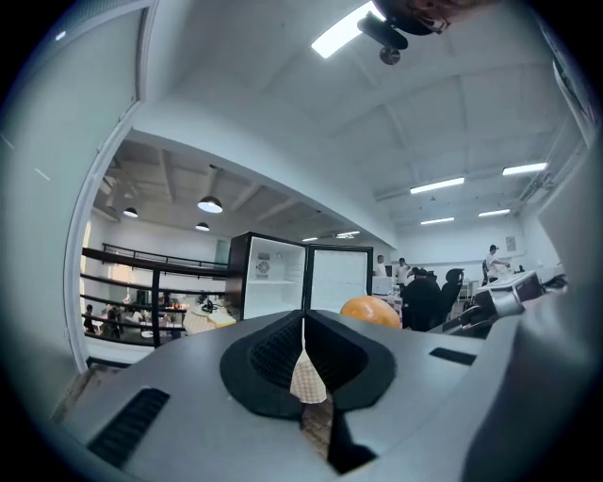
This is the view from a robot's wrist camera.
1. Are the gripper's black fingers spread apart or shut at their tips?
The tips look closed or very nearly so, with a narrow gap widening lower down.
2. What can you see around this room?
I can see a black-framed open cabinet with a white interior, a rounded orange object, dark chairs, several people, ceiling lights and a black railing.
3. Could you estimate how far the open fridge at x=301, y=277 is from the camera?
~924 mm.
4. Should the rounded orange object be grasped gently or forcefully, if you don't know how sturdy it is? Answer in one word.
Gently
